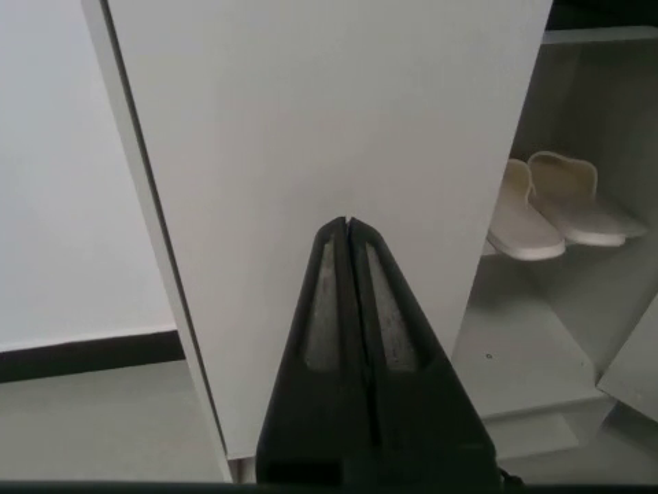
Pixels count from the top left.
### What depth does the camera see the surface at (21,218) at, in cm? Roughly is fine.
58 cm

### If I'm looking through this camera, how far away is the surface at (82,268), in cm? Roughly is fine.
64 cm

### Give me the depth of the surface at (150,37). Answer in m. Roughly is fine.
0.22 m

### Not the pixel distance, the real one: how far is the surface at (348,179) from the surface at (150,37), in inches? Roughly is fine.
6 in

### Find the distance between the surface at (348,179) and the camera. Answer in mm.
299 mm

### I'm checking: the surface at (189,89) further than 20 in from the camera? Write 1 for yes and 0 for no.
0

